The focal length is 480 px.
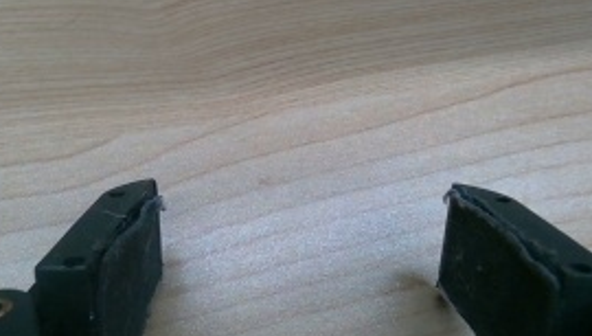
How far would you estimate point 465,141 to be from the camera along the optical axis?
0.135 meters

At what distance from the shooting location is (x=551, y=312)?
68 mm

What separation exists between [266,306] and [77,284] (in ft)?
0.165

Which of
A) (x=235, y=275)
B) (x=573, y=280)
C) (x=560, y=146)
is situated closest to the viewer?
(x=573, y=280)

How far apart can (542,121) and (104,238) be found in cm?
12.5

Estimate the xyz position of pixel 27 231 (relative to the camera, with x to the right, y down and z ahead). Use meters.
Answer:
(-0.063, 0.015, 0.106)

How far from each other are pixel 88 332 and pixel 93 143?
0.228 ft

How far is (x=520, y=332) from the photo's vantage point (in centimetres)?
7.3

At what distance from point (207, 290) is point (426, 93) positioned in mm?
85

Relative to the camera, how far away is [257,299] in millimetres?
104

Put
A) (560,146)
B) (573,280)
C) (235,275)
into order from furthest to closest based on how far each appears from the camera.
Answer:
(560,146)
(235,275)
(573,280)

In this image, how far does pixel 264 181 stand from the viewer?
121 mm

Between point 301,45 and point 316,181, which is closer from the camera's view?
point 316,181

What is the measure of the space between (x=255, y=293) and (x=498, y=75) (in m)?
0.100

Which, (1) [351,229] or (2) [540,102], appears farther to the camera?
(2) [540,102]

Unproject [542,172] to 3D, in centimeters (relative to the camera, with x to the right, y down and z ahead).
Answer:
(6.5, 0.1, 13.2)

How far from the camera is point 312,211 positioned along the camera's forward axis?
118 millimetres

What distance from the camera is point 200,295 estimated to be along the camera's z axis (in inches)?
4.07

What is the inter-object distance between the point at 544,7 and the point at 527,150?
6.4cm

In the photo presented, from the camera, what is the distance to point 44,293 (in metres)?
0.062

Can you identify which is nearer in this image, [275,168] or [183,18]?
[275,168]

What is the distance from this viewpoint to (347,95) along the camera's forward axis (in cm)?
14.0

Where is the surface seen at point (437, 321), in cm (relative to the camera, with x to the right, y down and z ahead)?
(3.1, 3.4, 10.7)
